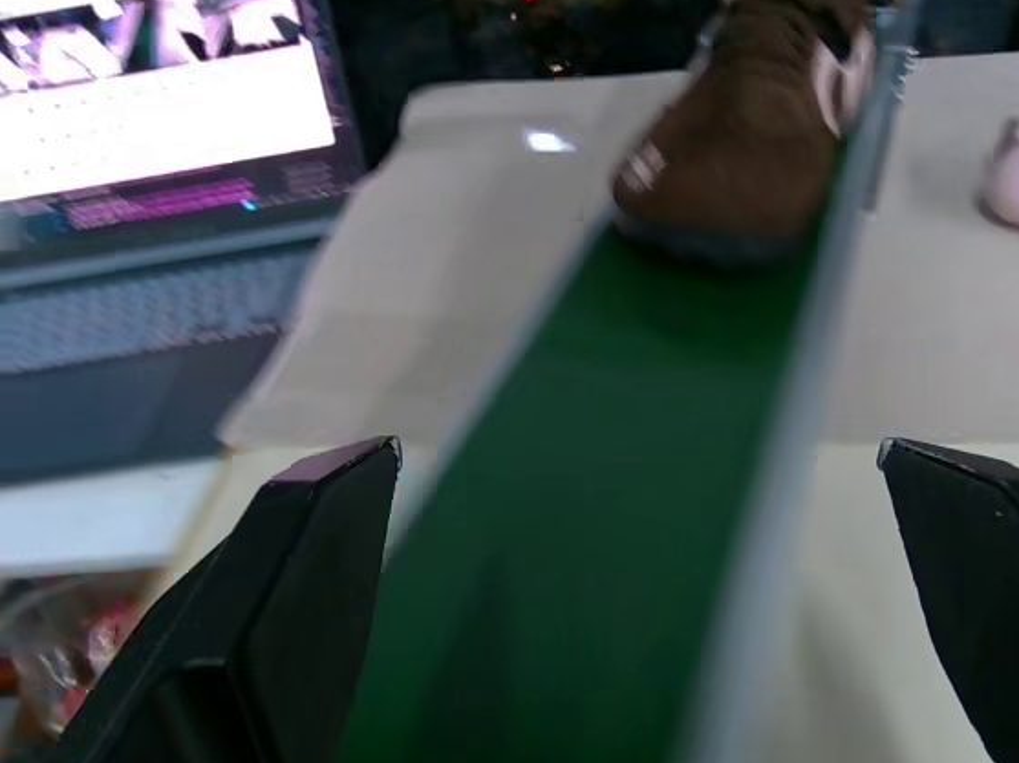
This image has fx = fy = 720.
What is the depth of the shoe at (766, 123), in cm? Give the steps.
Actual span ~ 5.7 cm
Edge pixels: (693, 76), (835, 167)
Span in the image = sqrt((835 - 693)**2 + (167 - 76)**2) = 169 px
Depth = focal length * actual span / span in the image = 720 * 5.7 / 169 = 24.3 cm
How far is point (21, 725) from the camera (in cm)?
60.6
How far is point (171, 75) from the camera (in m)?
0.463
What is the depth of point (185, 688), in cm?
5.8
